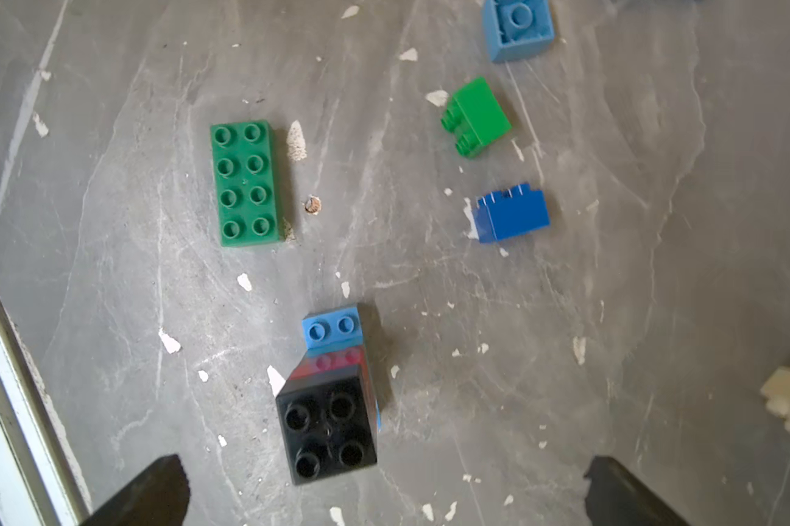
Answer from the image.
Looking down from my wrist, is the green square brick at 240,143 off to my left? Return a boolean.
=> True
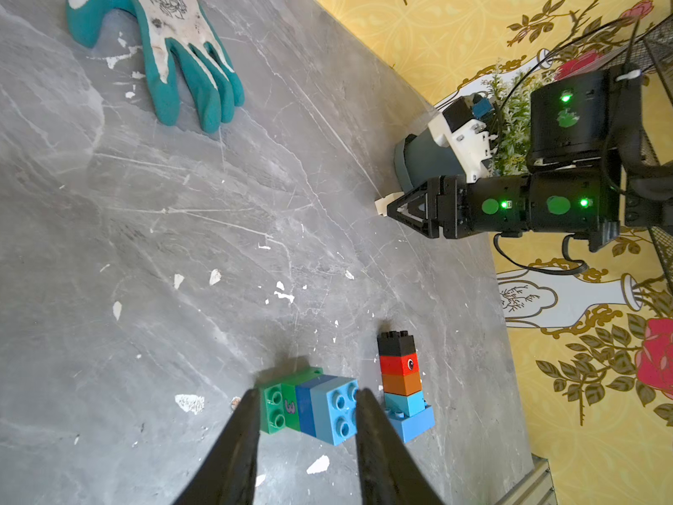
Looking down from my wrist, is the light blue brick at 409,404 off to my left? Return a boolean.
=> False
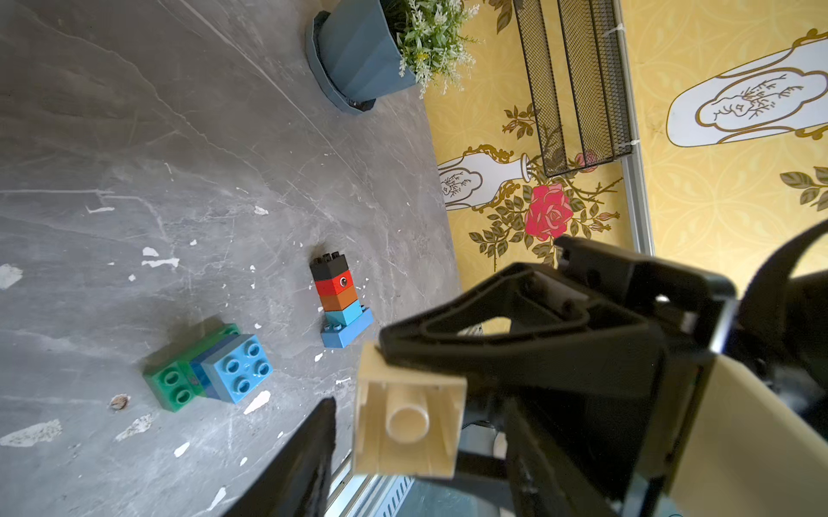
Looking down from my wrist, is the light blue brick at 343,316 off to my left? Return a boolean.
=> True
